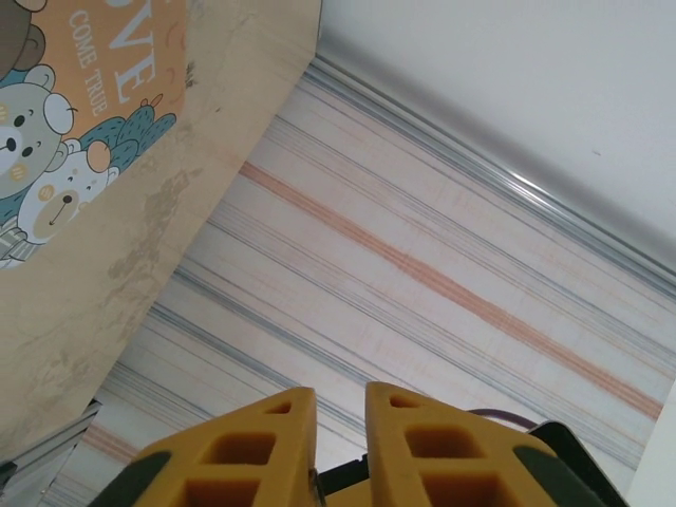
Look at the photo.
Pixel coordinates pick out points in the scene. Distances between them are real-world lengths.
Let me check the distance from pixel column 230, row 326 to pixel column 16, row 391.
~35.8 cm.
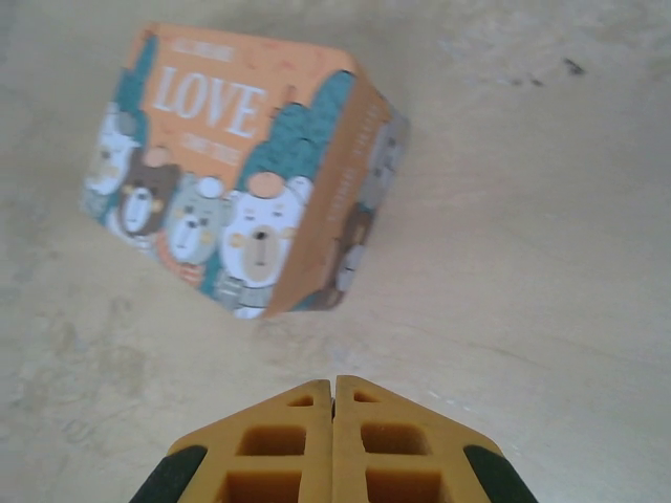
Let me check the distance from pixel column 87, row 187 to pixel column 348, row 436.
~27.0 cm.
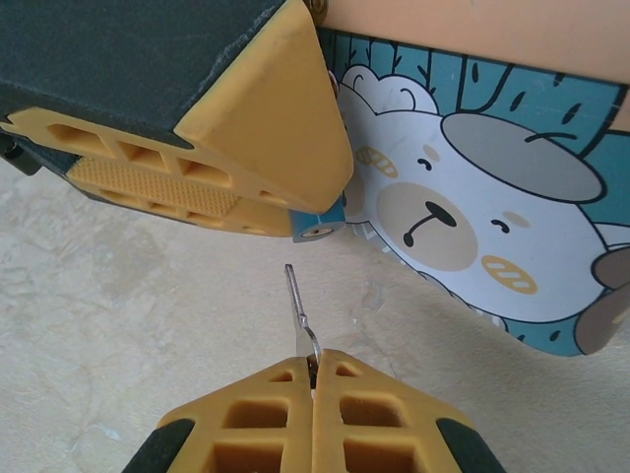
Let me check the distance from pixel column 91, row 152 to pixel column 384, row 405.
~7.3 cm.
